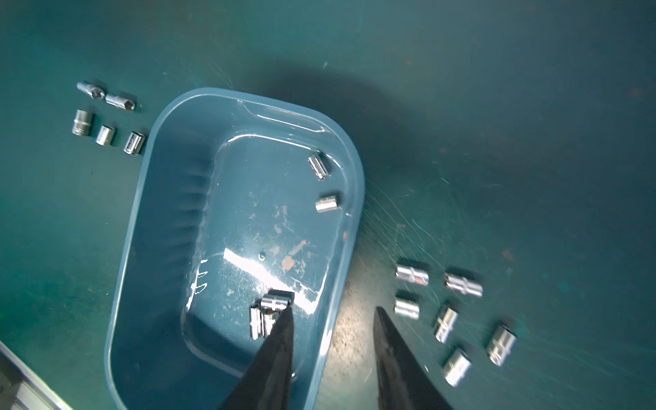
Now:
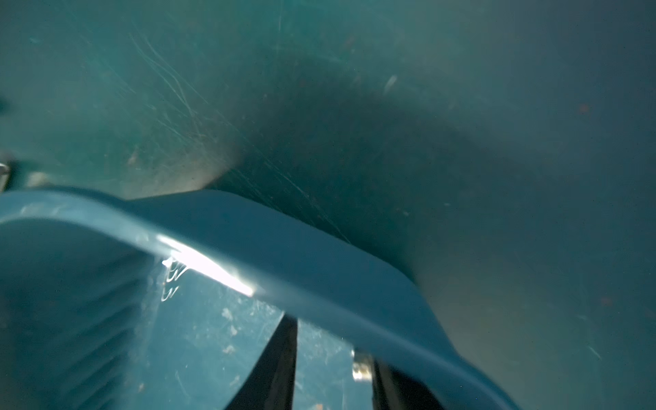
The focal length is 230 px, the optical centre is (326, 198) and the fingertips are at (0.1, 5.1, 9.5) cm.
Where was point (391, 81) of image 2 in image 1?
[325, 64]
